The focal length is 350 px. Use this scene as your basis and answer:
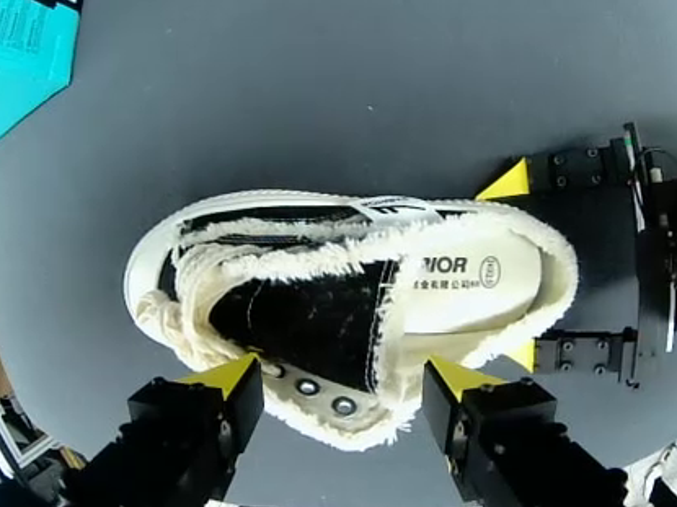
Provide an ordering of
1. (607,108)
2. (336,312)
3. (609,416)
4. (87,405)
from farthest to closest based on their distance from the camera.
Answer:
(87,405)
(609,416)
(607,108)
(336,312)

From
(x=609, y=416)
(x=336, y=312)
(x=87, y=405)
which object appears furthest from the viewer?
(x=87, y=405)

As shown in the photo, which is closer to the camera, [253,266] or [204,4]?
[253,266]

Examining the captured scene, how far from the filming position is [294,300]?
0.415ft

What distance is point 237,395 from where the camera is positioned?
0.093 meters

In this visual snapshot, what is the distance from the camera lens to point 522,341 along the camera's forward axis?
15.9cm

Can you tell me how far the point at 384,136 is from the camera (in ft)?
0.648

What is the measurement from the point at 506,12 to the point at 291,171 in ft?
0.601

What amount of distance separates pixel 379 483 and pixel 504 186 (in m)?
0.249

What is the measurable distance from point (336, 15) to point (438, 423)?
0.231 metres

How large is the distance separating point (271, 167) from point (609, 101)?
237 millimetres

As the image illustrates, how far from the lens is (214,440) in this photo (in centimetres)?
7.4

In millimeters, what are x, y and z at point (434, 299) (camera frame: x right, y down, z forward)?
(50, 24, 174)

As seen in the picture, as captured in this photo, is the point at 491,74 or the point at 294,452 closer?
the point at 491,74

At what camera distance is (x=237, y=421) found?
9.0cm

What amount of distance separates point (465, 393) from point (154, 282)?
0.165 m

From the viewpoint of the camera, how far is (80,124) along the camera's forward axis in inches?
9.36

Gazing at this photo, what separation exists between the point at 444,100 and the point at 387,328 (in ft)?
0.475

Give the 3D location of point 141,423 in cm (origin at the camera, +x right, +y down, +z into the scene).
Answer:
(-5.1, 4.4, 7.1)

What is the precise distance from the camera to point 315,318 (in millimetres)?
124

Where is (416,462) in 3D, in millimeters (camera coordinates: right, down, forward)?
(61, 166, 232)

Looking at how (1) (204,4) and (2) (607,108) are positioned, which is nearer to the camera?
(2) (607,108)

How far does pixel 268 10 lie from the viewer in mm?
194
